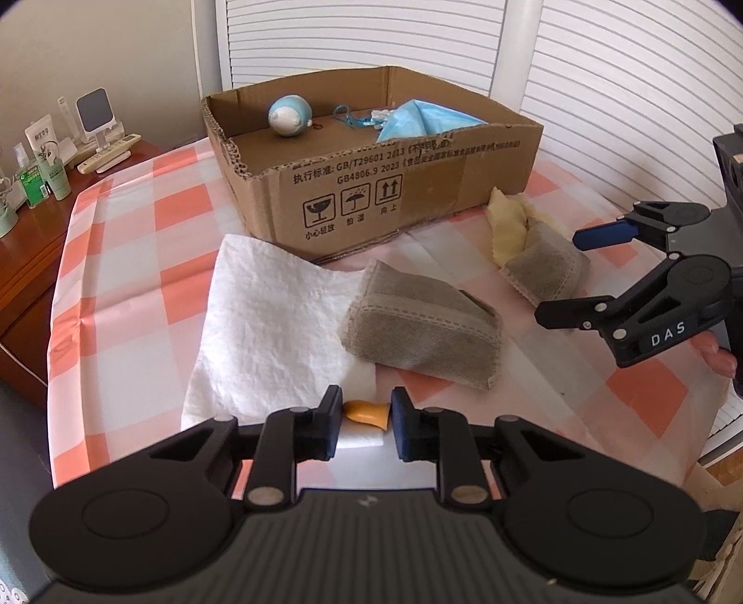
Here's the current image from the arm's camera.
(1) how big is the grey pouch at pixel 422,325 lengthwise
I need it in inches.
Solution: The overall length of the grey pouch at pixel 422,325 works out to 3.4 in.
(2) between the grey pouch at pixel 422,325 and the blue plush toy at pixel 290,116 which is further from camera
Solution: Given the grey pouch at pixel 422,325 and the blue plush toy at pixel 290,116, the farther one from the lens is the blue plush toy.
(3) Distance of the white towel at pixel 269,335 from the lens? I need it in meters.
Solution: The depth of the white towel at pixel 269,335 is 0.169 m.
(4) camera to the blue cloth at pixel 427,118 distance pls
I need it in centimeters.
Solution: The z-distance from the camera to the blue cloth at pixel 427,118 is 27.7 cm.
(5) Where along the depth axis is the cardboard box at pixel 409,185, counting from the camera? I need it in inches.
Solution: Looking through the camera, the cardboard box at pixel 409,185 is about 8.5 in away.
